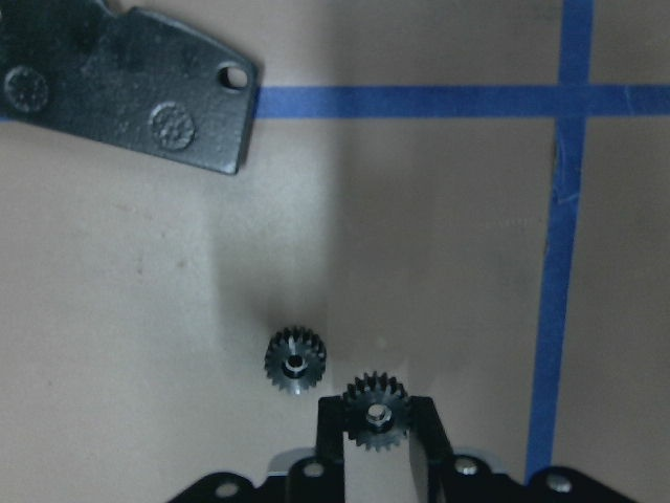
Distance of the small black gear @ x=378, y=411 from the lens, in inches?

about 6.1 in

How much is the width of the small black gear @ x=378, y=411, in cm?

about 1.9 cm

